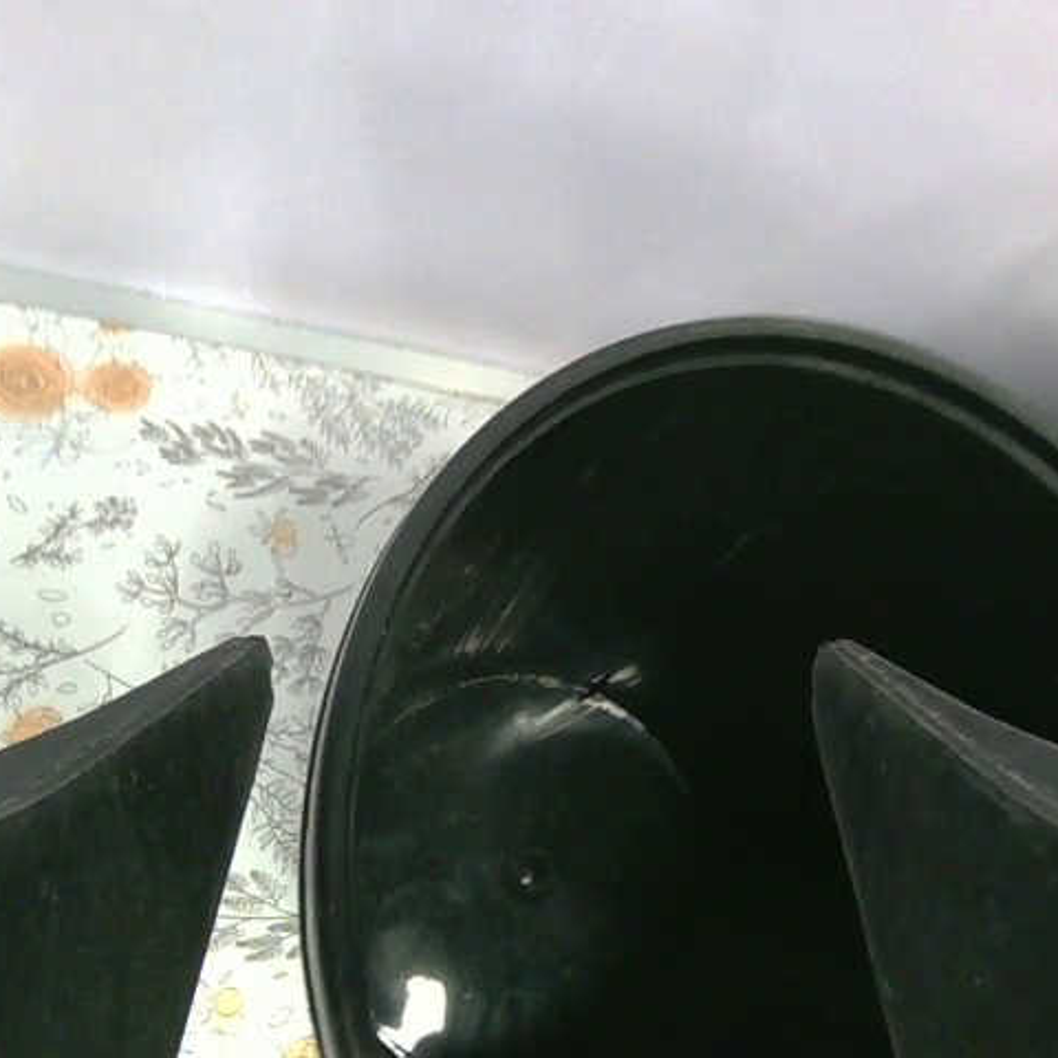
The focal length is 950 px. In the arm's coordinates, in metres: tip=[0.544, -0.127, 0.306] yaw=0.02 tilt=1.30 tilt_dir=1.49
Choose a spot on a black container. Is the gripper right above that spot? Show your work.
Black container: at (757, 490)
Spot straight below the gripper: (329, 842)
Gap right in the image ≈ 0.099 m
Gap up in the image ≈ 0.088 m
Image right, in the arm's axes = (cos(yaw), sin(yaw)) = (cos(0.02), sin(0.02)) = (1.000, 0.020)
Image up, in the arm's axes = (-sin(yaw), cos(yaw)) = (-0.020, 1.000)
Move = gap right · image right + gap up · image up = 0.099 · (1.000, 0.020) + 0.088 · (-0.020, 1.000) = (0.097, 0.090) m
New position = tip + move = (0.544, -0.127) + (0.097, 0.090) = (0.641, -0.037) m
Distance to move = √(0.097² + 0.090²) = 0.132 m
Lined up (within 0.02 m)? 0.132 ≥ 0.02, so no
